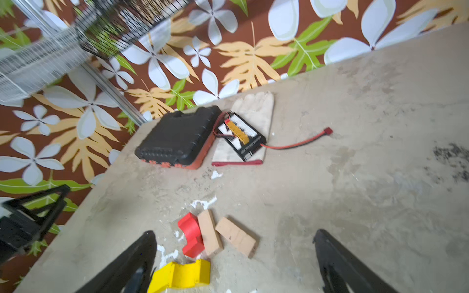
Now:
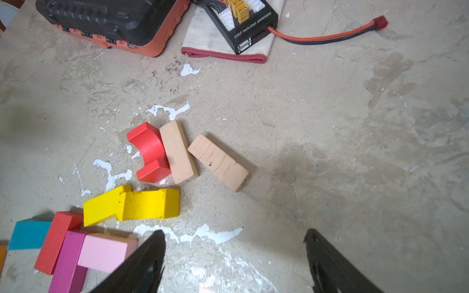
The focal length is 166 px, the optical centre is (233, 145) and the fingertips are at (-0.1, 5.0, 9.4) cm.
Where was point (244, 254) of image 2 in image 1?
out of view
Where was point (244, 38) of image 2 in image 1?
[247, 152]
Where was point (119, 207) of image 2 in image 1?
[169, 276]
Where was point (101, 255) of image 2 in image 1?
out of view
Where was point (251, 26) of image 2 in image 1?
[250, 145]
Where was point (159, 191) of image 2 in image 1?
[196, 262]
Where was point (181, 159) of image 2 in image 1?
[211, 236]
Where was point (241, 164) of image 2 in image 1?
[251, 236]
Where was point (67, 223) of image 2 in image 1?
out of view
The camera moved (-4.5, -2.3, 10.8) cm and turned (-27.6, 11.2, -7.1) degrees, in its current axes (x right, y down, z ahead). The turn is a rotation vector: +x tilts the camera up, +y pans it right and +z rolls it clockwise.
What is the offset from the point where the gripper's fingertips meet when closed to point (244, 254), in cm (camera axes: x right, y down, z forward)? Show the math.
In image 1: out of view, so can't triangulate
Depth ≈ 16.6 cm
Right of the camera ≈ 1.0 cm
Down from the camera ≈ 10.2 cm
Offset = (right, down, depth) - fingertips = (1.0, 10.2, 16.6) - (-0.1, 5.0, 9.4) = (1.1, 5.2, 7.2) cm
Would the fingertips close on that exact spot? no
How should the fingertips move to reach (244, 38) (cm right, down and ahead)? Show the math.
In image 1: (247, 152)
Lens distortion: small, but non-square pixels can throw off triangulation
Depth ≈ 21.5 cm
Right of the camera ≈ 1.3 cm
Down from the camera ≈ -13.1 cm
Offset = (right, down, depth) - fingertips = (1.3, -13.1, 21.5) - (-0.1, 5.0, 9.4) = (1.4, -18.1, 12.1) cm
Would the fingertips close on that exact spot? no
